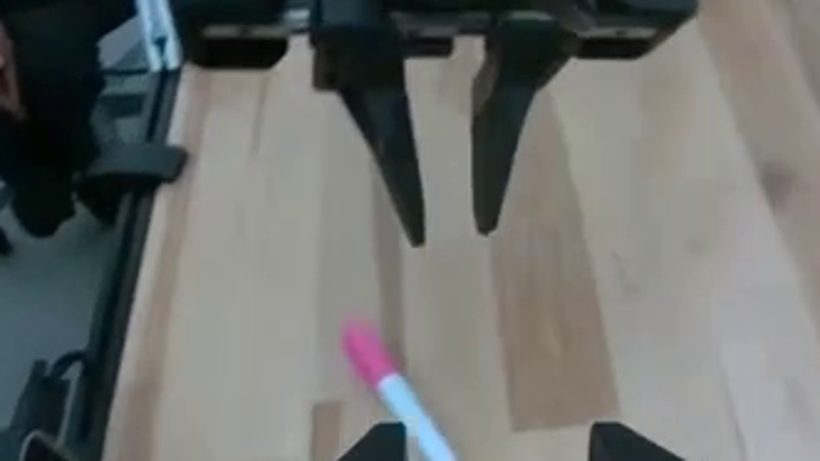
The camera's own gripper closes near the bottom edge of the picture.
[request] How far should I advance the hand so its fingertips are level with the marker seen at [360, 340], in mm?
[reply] Estimated 247 mm.
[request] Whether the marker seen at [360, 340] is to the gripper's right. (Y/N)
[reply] N
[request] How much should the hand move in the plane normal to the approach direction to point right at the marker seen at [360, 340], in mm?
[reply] Move 39 mm to the left and 87 mm down.
